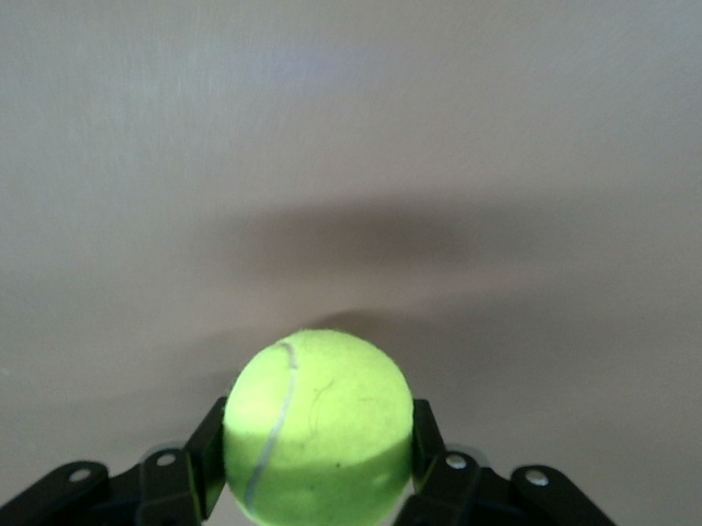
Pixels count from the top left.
Next: the spot at (521, 204) or the ball at pixel (318, 423), which is closer to the camera? Answer: The ball at pixel (318, 423).
Depth reading at the spot at (426, 35) in centimetres? Answer: 15.6 cm.
Along the camera's optical axis, how much farther is the spot at (527, 319) than the spot at (282, 347) in centimetres? Answer: 5.0 cm.
Q: distance between the ball at pixel (318, 423) and the spot at (521, 204) in centimetres? Answer: 11.9 cm.
